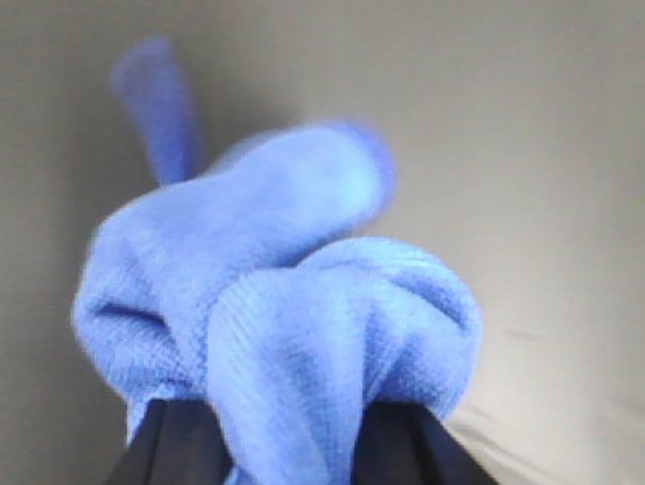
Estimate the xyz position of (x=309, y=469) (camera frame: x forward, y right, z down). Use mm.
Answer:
(87, -2, 27)

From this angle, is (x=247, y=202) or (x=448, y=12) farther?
(x=448, y=12)

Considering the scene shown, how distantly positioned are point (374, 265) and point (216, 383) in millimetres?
33

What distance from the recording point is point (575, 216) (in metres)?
0.274

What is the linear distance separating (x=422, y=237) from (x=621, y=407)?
92 millimetres

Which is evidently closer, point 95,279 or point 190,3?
point 95,279

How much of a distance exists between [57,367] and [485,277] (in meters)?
0.156

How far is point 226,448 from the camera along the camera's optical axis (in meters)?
0.092

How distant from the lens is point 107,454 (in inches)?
10.17

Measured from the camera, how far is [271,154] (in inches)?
5.48

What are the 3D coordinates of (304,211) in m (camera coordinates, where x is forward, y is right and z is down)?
(0.129, -0.003, -0.005)

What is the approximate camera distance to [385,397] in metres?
0.110

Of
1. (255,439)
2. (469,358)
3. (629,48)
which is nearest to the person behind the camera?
(255,439)

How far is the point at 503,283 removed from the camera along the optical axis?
10.66 inches

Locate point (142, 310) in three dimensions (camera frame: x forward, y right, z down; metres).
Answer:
(0.118, -0.029, 0.011)

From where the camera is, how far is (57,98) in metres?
0.267

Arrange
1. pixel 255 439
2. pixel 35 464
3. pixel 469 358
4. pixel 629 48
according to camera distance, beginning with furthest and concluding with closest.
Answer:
pixel 629 48 > pixel 35 464 > pixel 469 358 > pixel 255 439

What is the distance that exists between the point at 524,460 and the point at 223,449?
199 millimetres

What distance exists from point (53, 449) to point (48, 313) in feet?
0.158

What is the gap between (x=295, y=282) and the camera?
103mm

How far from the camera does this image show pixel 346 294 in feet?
0.343

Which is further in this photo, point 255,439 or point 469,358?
point 469,358

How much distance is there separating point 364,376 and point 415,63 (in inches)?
7.52
